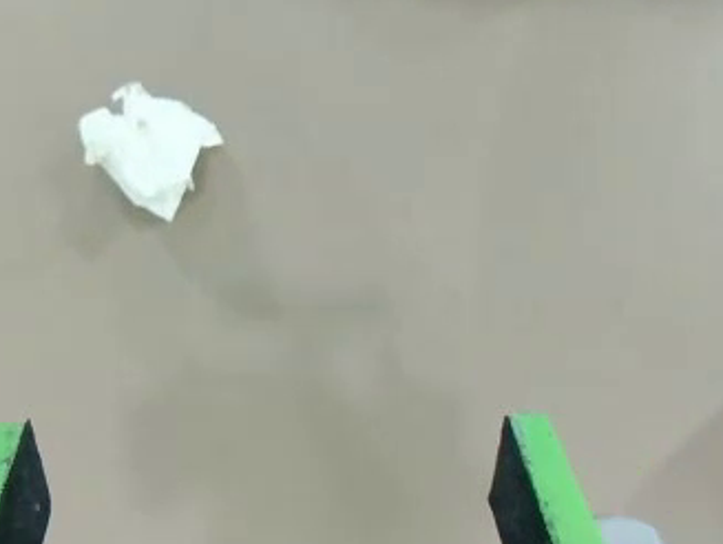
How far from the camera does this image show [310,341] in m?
0.40

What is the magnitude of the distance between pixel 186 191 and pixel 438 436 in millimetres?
181

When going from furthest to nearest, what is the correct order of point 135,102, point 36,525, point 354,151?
point 354,151, point 135,102, point 36,525

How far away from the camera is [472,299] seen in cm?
41.3

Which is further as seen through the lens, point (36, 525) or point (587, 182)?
point (587, 182)

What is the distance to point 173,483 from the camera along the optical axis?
38.9 centimetres

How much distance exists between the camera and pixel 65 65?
0.41m

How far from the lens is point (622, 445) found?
1.339 ft

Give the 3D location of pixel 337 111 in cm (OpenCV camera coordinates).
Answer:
(-1.2, -8.5, 42.1)

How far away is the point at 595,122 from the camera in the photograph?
1.417 ft

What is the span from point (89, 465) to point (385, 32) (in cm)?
28.0

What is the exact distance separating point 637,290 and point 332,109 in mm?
192

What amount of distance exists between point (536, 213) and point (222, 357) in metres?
0.18

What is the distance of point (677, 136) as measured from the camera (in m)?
0.43

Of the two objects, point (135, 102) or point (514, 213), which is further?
point (514, 213)

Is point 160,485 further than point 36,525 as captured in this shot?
Yes

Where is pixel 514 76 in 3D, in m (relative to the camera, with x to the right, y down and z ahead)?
(0.086, -0.107, 0.432)

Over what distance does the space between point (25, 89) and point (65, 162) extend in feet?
0.17

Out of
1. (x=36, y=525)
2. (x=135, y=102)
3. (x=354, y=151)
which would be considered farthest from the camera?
(x=354, y=151)

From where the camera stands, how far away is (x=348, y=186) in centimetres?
41.6

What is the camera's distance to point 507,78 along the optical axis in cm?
43.1

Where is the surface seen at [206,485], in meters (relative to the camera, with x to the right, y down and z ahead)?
(-0.076, 0.108, 0.390)

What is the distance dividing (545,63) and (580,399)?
0.18 meters
